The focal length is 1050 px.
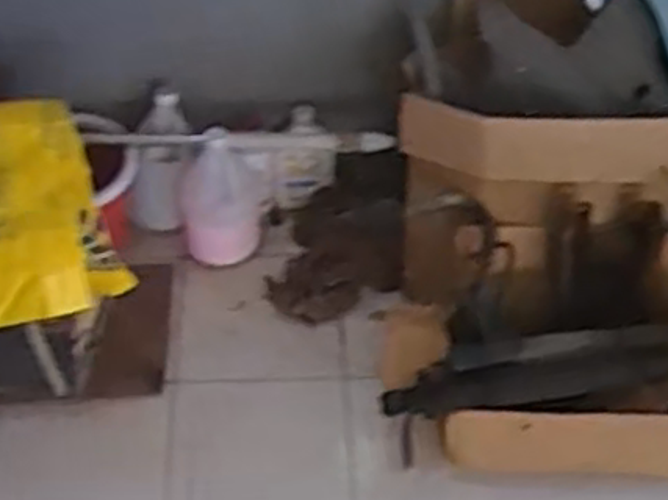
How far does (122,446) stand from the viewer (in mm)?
1842

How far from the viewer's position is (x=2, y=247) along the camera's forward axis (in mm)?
1678

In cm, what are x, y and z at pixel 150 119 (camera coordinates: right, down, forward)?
(-36.3, -25.9, 207.3)

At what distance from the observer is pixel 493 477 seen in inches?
67.92

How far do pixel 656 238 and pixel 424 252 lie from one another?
15.19 inches

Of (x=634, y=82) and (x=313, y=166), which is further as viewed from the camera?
(x=313, y=166)

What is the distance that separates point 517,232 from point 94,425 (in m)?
0.822

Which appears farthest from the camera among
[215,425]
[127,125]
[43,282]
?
[127,125]

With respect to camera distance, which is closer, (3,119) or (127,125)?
(3,119)

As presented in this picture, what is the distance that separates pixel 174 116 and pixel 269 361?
0.526m

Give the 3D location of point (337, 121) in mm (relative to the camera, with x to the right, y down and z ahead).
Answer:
(6, -259, 2114)

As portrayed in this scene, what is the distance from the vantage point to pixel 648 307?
6.008 ft

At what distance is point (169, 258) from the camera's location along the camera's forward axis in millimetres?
2142

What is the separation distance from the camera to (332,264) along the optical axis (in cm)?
210.1

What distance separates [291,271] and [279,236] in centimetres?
9.3

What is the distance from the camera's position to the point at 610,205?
1776 millimetres

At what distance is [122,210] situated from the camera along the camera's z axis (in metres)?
2.181

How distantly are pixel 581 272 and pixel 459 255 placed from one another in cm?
22.7

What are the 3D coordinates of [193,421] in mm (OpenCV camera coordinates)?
(-250, 304, 1866)

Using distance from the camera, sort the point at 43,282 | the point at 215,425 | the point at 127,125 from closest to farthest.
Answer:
the point at 43,282
the point at 215,425
the point at 127,125

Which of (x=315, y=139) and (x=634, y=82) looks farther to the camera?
(x=315, y=139)

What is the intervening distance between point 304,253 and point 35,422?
0.614 m

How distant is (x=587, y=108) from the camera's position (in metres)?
1.802
